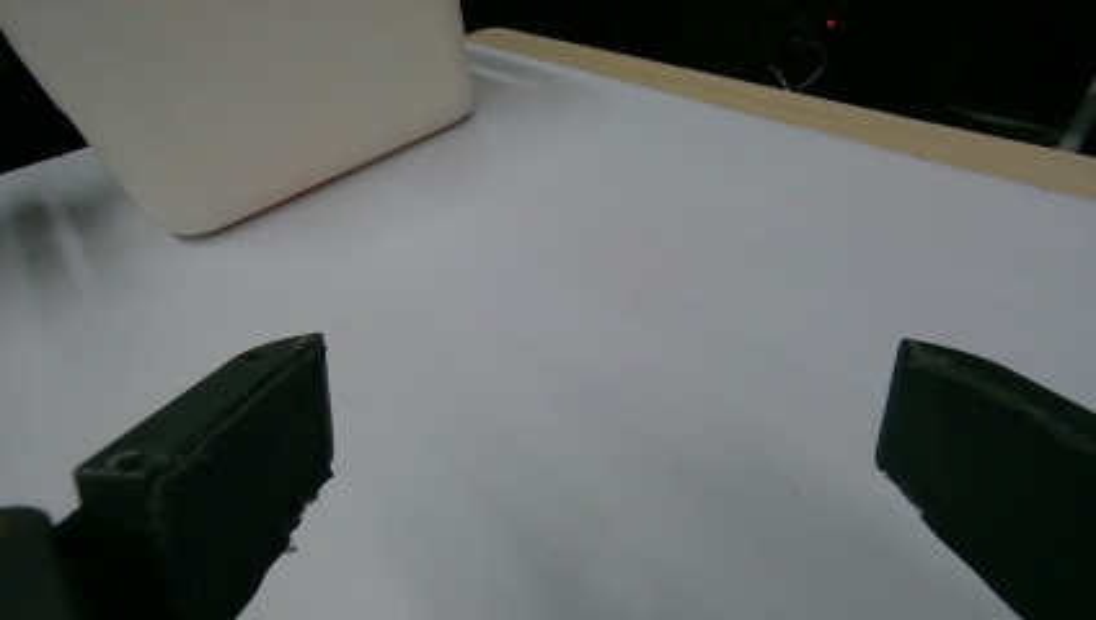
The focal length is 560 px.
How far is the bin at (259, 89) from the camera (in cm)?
33.1
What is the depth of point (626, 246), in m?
0.293
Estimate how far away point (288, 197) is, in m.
0.368
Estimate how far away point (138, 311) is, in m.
0.306
